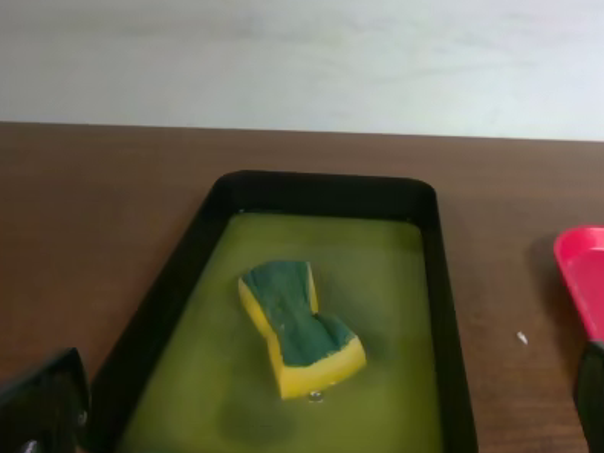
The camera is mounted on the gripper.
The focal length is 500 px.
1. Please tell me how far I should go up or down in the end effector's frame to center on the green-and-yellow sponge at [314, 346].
You'd move 0.131 meters down.
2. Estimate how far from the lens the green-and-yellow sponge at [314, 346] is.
About 0.285 meters.
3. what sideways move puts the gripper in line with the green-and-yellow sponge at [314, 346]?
About 0.011 meters to the left.
